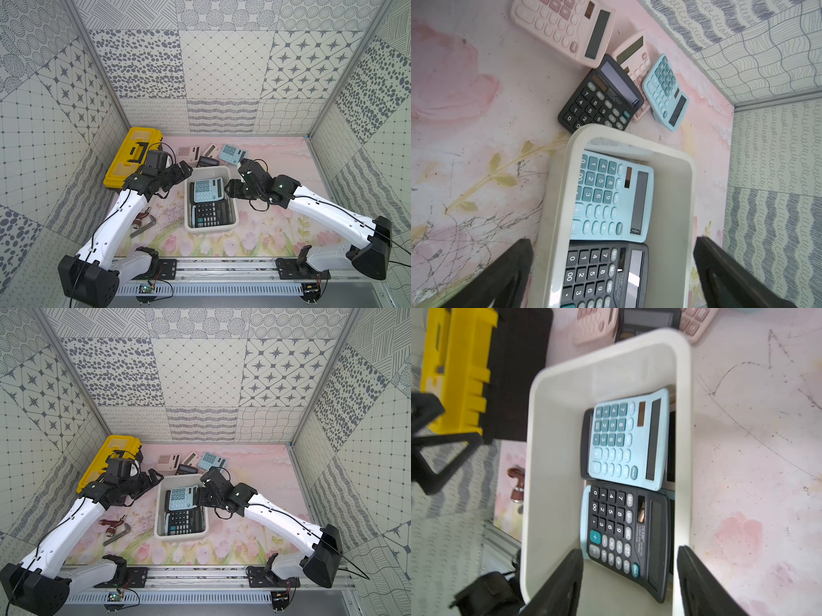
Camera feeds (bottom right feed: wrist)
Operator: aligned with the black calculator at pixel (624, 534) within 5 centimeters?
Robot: no
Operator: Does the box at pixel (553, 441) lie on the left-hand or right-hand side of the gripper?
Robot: left
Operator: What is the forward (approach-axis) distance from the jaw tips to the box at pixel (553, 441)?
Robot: 0.182 meters
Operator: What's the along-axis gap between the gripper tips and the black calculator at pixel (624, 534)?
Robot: 0.110 meters
